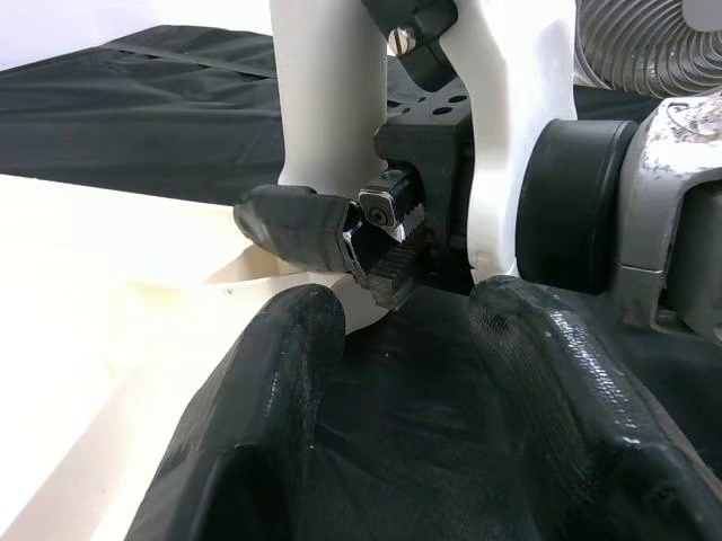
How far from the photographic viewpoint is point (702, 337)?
0.313 ft

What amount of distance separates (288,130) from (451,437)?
0.121 metres

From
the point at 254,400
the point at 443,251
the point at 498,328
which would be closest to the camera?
the point at 254,400

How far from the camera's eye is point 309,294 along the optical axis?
0.090 metres

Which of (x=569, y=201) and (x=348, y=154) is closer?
(x=569, y=201)

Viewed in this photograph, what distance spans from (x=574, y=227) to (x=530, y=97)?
31 millimetres

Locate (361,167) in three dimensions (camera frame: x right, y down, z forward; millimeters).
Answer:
(0, -34, 150)

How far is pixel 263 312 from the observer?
0.265 ft

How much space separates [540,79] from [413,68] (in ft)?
0.097

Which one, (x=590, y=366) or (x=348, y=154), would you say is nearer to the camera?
(x=590, y=366)

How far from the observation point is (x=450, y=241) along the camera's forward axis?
119 millimetres

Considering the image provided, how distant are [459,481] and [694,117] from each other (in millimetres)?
121

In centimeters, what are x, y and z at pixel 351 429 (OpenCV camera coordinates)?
(-0.4, 5.9, 16.7)

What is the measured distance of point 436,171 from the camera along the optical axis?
112mm

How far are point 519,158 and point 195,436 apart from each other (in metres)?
0.084

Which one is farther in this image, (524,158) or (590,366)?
(524,158)

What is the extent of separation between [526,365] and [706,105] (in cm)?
6.8

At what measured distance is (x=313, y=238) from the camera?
0.414 feet

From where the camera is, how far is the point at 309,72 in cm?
13.5

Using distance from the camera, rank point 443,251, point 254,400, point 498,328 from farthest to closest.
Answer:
point 443,251
point 498,328
point 254,400

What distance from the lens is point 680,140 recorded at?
8.9cm

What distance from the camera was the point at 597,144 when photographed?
100 millimetres

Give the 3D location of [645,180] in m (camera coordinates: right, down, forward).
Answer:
(0.057, -0.018, 0.091)
